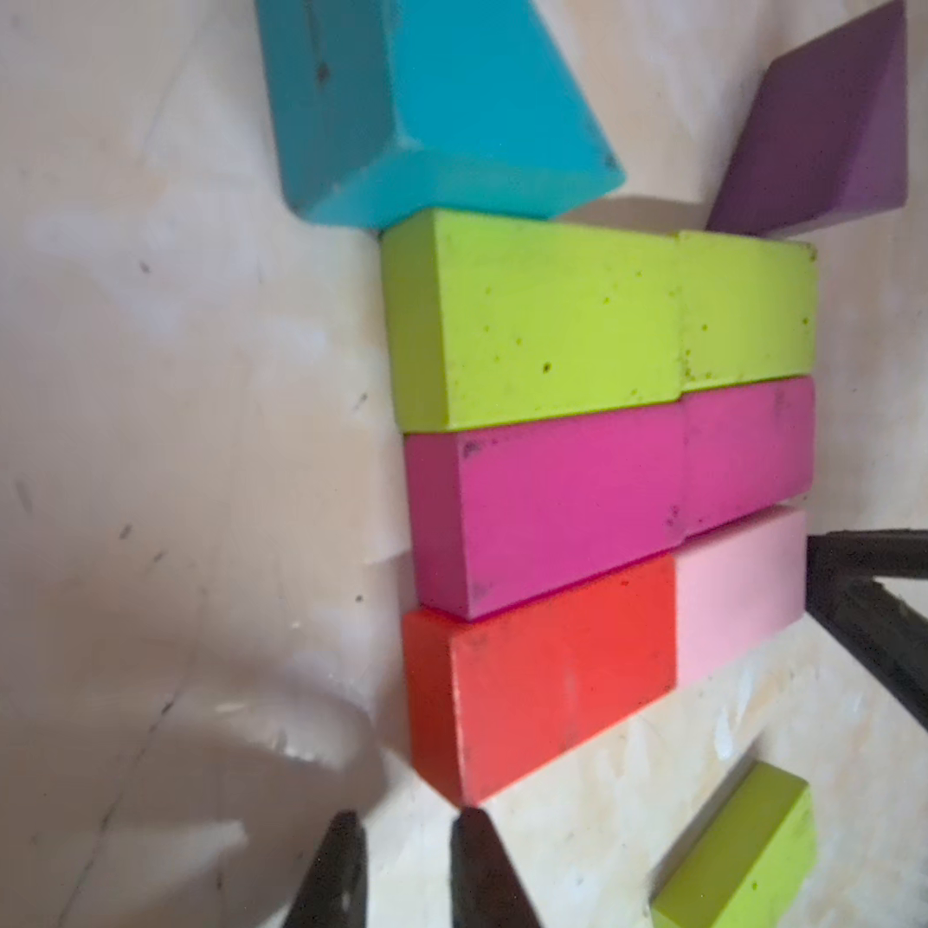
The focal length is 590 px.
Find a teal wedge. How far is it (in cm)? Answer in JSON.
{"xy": [429, 109], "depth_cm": 6.3}
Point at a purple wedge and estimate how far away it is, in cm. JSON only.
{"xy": [815, 135], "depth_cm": 13.1}
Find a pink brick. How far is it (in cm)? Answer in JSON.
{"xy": [735, 594], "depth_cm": 13.7}
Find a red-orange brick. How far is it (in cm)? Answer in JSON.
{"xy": [538, 673], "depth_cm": 10.2}
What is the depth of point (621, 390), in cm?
10.7
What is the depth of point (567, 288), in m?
0.10
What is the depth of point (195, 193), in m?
0.08
